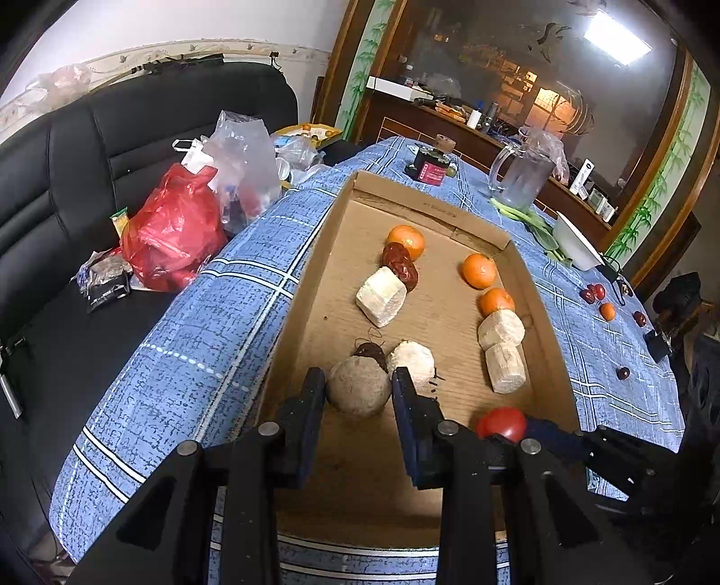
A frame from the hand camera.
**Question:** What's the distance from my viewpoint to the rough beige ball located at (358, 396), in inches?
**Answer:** The z-distance from the camera to the rough beige ball located at (358, 396) is 4.4 inches.

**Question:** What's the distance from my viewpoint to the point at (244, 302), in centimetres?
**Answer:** From the lens, the point at (244, 302) is about 16.5 centimetres away.

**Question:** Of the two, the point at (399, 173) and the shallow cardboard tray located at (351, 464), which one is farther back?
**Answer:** Of the point at (399, 173) and the shallow cardboard tray located at (351, 464), the more remote from the camera is the point at (399, 173).

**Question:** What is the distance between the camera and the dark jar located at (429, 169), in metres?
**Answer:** The range from the camera to the dark jar located at (429, 169) is 0.398 metres.

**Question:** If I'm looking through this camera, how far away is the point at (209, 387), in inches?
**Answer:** From the lens, the point at (209, 387) is about 4.8 inches away.

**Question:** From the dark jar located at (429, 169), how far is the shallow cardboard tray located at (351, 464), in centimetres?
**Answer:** The distance from the dark jar located at (429, 169) to the shallow cardboard tray located at (351, 464) is 41.9 centimetres.

